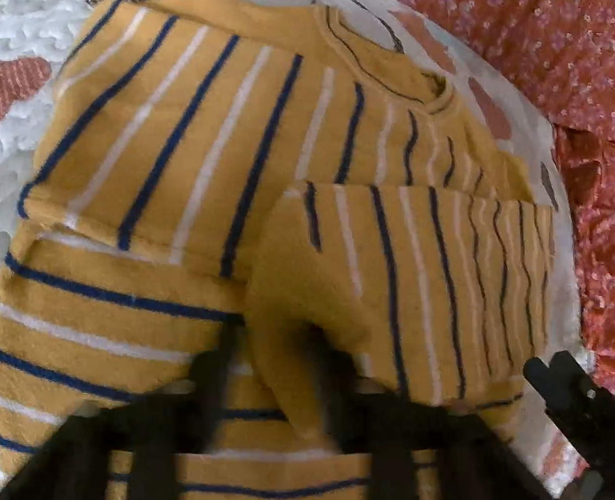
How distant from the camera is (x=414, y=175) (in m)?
0.18

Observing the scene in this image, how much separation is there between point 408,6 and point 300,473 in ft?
1.74

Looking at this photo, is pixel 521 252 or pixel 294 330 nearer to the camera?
pixel 294 330

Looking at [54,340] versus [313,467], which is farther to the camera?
[313,467]

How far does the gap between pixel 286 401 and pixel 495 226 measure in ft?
0.67

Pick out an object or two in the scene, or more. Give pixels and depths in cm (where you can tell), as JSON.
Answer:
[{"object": "red floral fabric", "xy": [576, 75]}, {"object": "small yellow shirt", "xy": [195, 145], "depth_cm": 12.5}]

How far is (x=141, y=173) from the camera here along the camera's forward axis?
0.369ft

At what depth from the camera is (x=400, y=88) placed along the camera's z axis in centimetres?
21.0

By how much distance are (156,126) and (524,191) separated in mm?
329

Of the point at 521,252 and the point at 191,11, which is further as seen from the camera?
the point at 521,252

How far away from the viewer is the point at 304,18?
18.4 cm

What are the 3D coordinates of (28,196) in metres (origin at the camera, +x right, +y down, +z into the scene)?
(-0.108, -0.021, 0.082)

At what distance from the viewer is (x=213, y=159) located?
0.13 meters

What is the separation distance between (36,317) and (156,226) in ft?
0.23

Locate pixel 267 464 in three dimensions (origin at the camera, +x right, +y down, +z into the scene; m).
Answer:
(-0.015, 0.097, 0.114)

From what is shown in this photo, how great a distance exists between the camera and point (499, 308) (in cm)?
19.8

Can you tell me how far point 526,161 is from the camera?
0.34 metres

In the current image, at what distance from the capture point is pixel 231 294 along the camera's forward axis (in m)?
0.12
